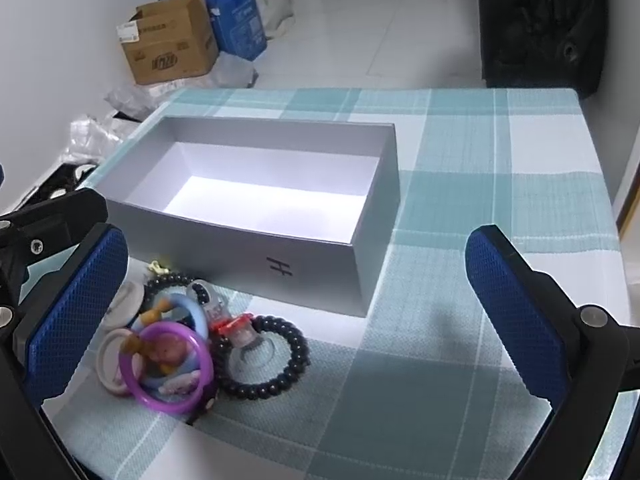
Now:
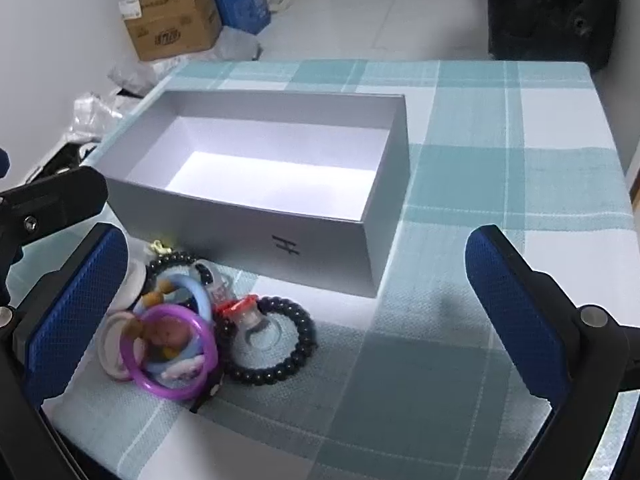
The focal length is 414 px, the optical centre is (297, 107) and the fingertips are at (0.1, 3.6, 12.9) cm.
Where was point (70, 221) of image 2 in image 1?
[73, 240]
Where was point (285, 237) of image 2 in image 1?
[279, 259]
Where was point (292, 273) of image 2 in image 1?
[286, 294]
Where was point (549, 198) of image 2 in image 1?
[536, 222]
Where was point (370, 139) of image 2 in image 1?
[361, 166]
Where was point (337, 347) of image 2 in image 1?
[328, 364]
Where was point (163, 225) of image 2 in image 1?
[161, 246]
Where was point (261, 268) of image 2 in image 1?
[255, 288]
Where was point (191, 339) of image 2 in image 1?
[187, 356]
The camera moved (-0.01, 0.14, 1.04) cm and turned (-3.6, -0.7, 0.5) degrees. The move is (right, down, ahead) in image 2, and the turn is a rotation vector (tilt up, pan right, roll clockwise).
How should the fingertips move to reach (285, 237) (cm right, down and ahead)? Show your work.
Same point in image 1: (279, 259)
Lens distortion: small
Corrected for the turn = (279, 259) rotated by (3.6, 0.7, -0.5) degrees = (286, 230)
Shift in y = 230 − 237 = -7 px, too small to triangulate
Depth ≈ 18.7 cm
Right of the camera ≈ -0.6 cm
Down from the camera ≈ 6.1 cm
From the fingertips = (right, down, depth) − fingertips = (-0.6, 6.1, 18.7) − (0.1, 3.6, 12.9) = (-0.7, 2.5, 5.8) cm
Would the fingertips close on that exact spot? no
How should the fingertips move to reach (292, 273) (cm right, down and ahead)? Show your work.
Same point in image 1: (286, 294)
Lens distortion: too large to triangulate
Depth ≈ 20.5 cm
Right of the camera ≈ -0.3 cm
Down from the camera ≈ 8.7 cm
From the fingertips = (right, down, depth) − fingertips = (-0.3, 8.7, 20.5) − (0.1, 3.6, 12.9) = (-0.4, 5.1, 7.6) cm
Would the fingertips close on that exact spot? no
